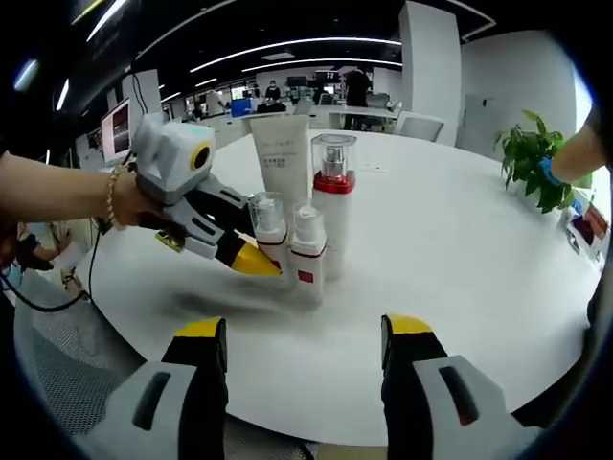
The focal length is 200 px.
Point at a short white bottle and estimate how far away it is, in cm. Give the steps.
Position in the image: (307, 244)
Endpoints: (290, 252), (324, 254)
Apparent size = √((324 − 290)² + (254 − 252)²) = 34 px
Actual size ≈ 3.0 cm
Depth = focal length × actual size ÷ apparent size = 200 × 3.0 ÷ 34 = 17.6 cm
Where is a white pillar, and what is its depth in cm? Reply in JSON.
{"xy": [424, 80], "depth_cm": 172.1}
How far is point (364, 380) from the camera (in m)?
0.15
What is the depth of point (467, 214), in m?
0.35
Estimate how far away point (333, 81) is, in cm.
401.3
